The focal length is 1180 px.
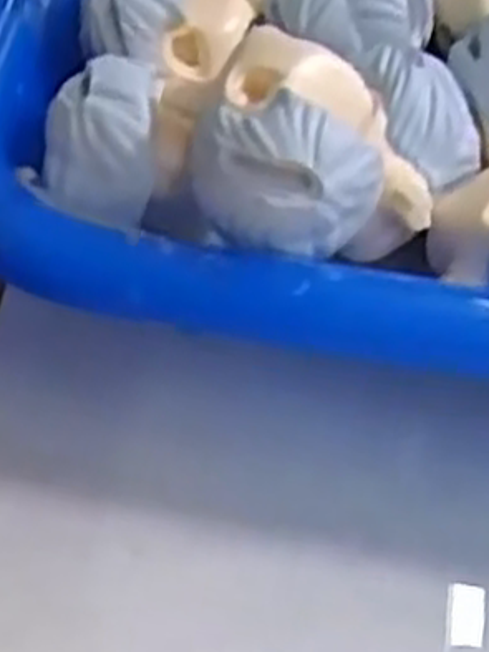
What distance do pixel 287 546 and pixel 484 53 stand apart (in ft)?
0.24

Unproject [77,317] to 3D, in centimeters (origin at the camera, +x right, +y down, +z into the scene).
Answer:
(-2.1, -0.1, 14.5)

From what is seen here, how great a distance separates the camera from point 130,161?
152 mm

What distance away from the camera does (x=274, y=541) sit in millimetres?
154

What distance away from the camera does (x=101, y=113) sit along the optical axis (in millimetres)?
152

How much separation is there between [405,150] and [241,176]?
0.03 m

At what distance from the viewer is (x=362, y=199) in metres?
0.14

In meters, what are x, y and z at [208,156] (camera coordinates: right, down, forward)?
(-0.004, -0.020, 0.142)

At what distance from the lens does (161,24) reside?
166 millimetres

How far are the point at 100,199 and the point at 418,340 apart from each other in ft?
0.14

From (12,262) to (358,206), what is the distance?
4.2 centimetres

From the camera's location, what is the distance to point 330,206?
0.14 m

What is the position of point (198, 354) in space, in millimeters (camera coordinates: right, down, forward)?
(-6, 4, 148)

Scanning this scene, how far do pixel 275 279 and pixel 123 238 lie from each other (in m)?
0.02

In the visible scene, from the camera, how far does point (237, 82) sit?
14.5cm

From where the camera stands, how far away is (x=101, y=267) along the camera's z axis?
145 mm

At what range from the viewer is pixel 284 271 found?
144 mm
